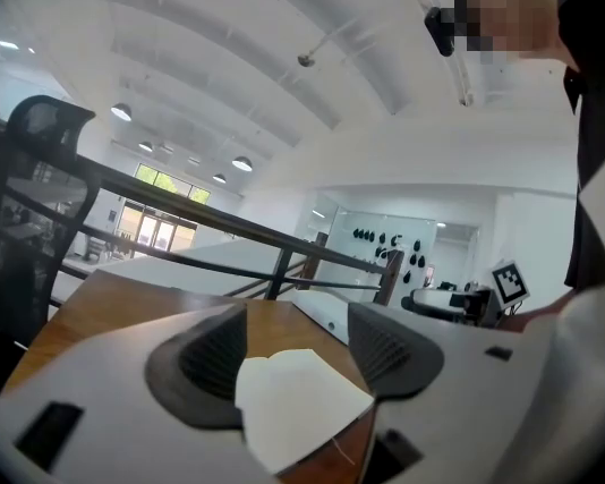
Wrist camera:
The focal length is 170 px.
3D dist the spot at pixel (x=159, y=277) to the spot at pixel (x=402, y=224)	4.66 m.
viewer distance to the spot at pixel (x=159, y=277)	1.58 m.
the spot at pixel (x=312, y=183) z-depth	3.48 m.
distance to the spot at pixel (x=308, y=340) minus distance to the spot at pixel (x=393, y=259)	-1.49 m.
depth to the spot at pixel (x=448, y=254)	5.16 m.
